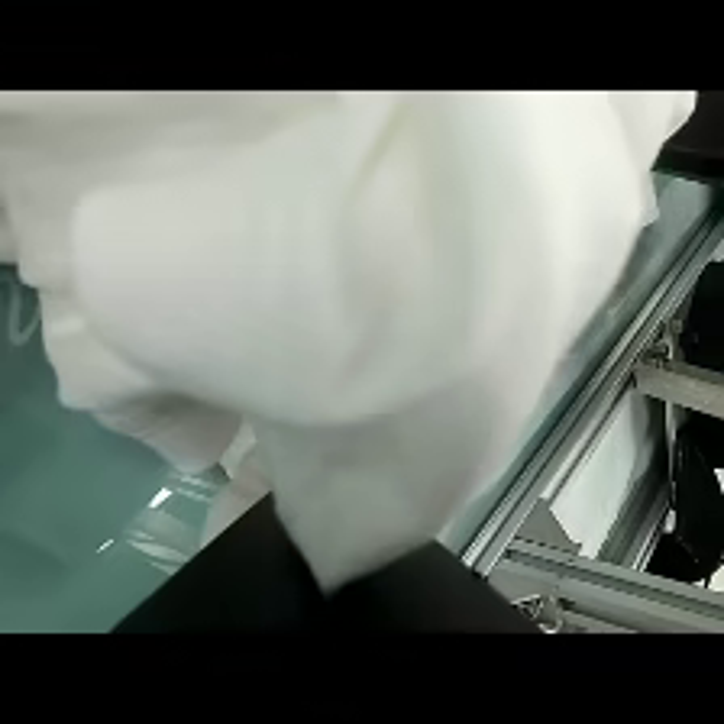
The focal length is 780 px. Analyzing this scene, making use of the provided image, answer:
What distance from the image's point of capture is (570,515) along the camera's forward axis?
1.361 ft

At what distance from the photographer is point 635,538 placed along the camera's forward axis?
50.3 cm

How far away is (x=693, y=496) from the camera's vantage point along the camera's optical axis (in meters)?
0.524

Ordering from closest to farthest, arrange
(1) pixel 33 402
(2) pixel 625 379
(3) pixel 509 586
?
(1) pixel 33 402 → (3) pixel 509 586 → (2) pixel 625 379

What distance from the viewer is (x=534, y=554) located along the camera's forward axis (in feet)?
1.060

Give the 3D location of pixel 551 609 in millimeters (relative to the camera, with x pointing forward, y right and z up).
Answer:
(302, 83, -91)

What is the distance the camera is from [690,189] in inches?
20.68

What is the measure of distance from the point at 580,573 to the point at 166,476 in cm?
18.2

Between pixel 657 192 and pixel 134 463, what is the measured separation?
0.399 m

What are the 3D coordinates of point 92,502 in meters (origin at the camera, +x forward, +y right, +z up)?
(0.183, -0.058, -0.030)

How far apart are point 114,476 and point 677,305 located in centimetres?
41.2

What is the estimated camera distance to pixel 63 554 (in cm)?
17.9

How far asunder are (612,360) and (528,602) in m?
0.184

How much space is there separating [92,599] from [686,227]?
48.5 centimetres

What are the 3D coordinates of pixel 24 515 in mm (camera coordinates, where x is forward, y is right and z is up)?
(170, -69, -31)

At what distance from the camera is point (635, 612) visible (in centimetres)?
28.4

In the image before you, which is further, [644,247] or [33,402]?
[644,247]

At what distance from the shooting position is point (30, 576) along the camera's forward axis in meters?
0.173

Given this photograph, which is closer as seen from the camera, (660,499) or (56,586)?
(56,586)

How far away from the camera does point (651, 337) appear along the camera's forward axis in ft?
1.524

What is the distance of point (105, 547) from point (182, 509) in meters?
0.023

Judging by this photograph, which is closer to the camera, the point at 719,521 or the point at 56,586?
the point at 56,586

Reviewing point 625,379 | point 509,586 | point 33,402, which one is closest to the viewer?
point 33,402
